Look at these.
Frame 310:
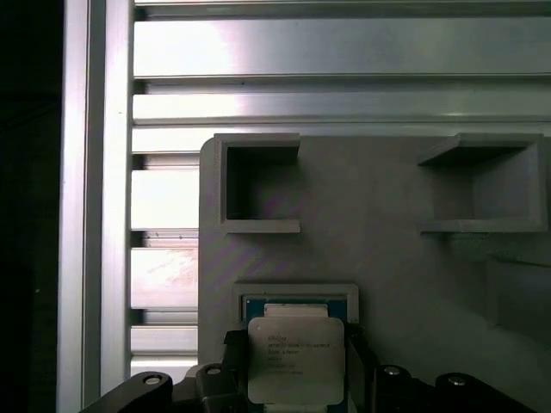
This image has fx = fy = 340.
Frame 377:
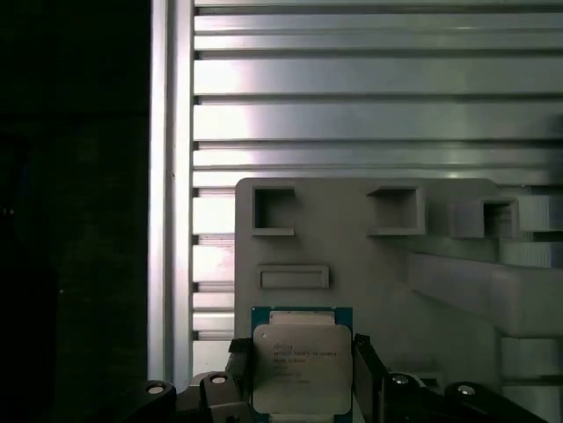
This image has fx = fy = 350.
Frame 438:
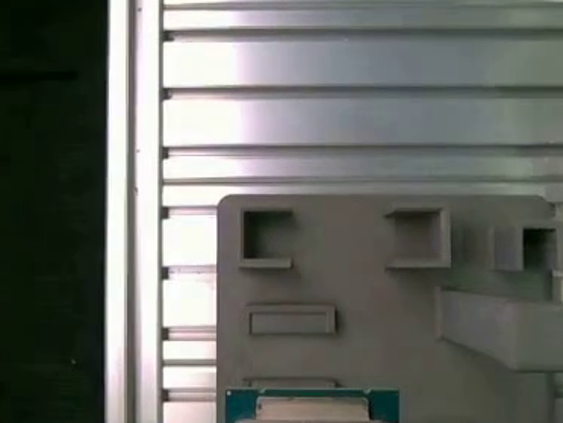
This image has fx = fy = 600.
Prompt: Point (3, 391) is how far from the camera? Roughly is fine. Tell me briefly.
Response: Approximately 120 cm.

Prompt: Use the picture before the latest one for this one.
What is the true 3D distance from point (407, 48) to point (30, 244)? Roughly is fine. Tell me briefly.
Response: 126 cm or so.

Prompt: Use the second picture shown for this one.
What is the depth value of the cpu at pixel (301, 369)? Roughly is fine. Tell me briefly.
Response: About 15 cm.

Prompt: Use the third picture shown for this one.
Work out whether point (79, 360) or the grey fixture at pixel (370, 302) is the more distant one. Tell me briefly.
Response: point (79, 360)

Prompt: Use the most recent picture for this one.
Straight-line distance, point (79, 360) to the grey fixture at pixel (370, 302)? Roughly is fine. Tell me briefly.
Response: Somewhere around 97 cm.

